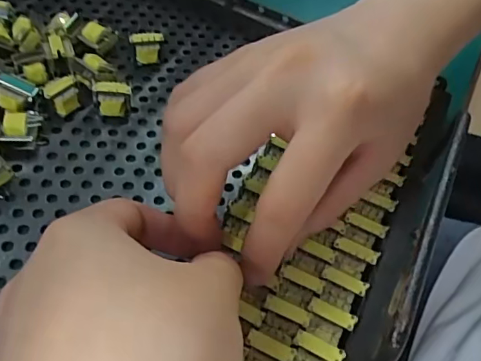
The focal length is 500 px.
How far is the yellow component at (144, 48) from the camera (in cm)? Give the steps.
Endpoints: (128, 40), (164, 40)
Physical size ≈ 2.1 cm
Size in the image = 164 - 128 = 36 px
Distance from the camera = focal length × physical size / size in the image = 500 × 2.1 / 36 = 29.2 cm
